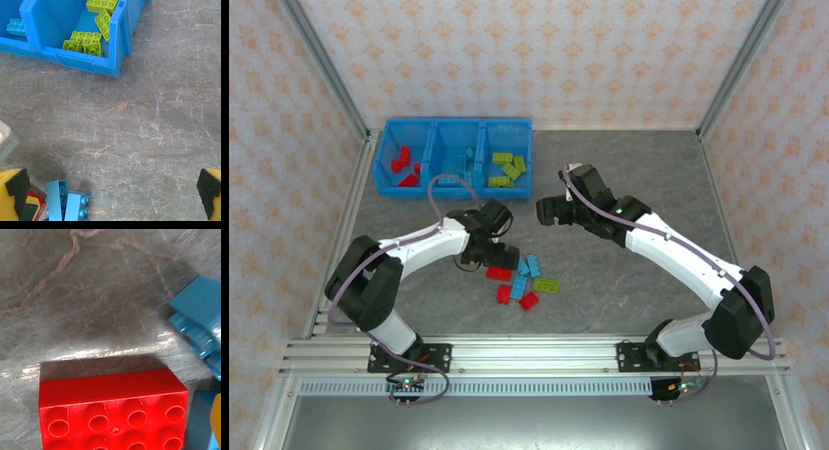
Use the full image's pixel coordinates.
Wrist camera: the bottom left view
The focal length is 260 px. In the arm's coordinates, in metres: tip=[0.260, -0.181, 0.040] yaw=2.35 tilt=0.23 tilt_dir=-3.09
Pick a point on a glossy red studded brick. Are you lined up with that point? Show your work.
Glossy red studded brick: pixel (113, 416)
Where the gripper would land: (73, 365)
Offset right in the picture ~ 0.014 m
Offset up in the picture ~ -0.015 m
Picture right, in the arm's axes = (cos(yaw), sin(yaw)) = (cos(2.35), sin(2.35)) = (-0.703, 0.711)
Picture up, in the arm's axes = (-sin(yaw), cos(yaw)) = (-0.711, -0.703)
Move = offset right * picture right + offset up * picture up = 0.014 * (-0.703, 0.711) + (-0.015) * (-0.711, -0.703) = (0.001, 0.020) m
Target = tip + move = (0.260, -0.181) + (0.001, 0.020) = (0.261, -0.161) m
Distance to move = sqrt(0.001**2 + 0.020**2) = 0.02002 m
Lined up (within 0.02 m)? 0.02002 >= 0.02, so no
